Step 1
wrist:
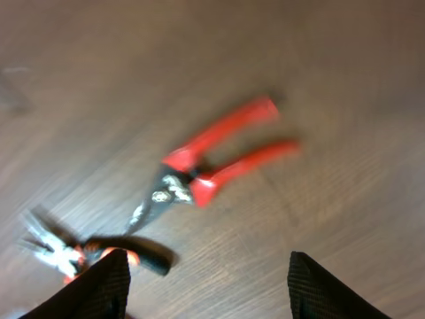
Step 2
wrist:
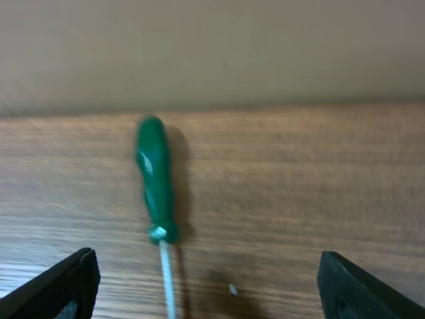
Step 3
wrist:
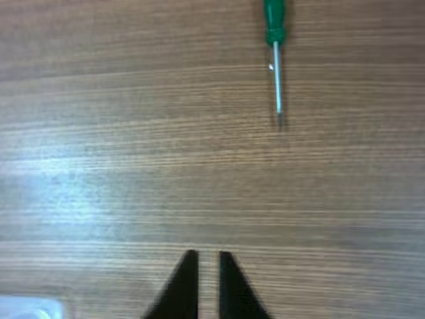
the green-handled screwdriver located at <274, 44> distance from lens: 20.9cm
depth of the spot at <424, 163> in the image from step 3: 19.3cm
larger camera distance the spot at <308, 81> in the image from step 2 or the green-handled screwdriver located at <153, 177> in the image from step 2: the spot at <308, 81> in the image from step 2
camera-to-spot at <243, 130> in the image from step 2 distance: 17.8cm
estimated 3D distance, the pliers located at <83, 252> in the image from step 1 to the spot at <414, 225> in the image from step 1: 29.5cm
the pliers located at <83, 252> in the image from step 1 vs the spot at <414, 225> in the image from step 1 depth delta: 6.0cm
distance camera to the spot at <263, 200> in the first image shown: 24.5cm
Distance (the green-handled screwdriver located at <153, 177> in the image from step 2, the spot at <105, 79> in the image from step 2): 7.6cm
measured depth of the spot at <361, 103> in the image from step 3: 20.3cm
